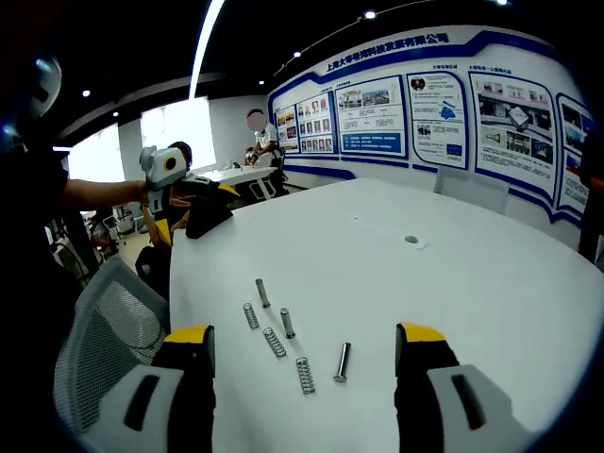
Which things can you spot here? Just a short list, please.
Metal pins, springs, a table, chairs, wall panels, gripper jaws, people
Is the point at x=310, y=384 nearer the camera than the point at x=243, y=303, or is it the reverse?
The point at x=310, y=384 is closest.
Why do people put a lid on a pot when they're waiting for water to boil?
The lid traps heat and steam, so the water boils sooner.
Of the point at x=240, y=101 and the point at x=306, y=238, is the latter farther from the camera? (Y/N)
N
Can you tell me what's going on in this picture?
A gripper's two jaws reach over a white table with small metal pins and springs on it, in a room with display panels covering the wall.
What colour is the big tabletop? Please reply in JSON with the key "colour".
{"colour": "white"}
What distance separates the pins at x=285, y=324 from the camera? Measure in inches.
I'd say 10 inches.
